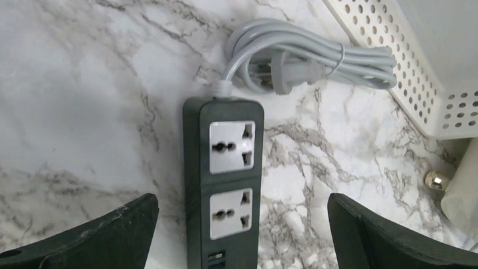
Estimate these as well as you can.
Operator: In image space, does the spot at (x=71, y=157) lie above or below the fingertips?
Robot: above
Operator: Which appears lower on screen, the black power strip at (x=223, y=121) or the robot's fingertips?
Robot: the robot's fingertips
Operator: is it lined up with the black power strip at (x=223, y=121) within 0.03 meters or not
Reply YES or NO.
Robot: YES
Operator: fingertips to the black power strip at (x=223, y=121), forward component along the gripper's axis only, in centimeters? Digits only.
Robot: 6.1
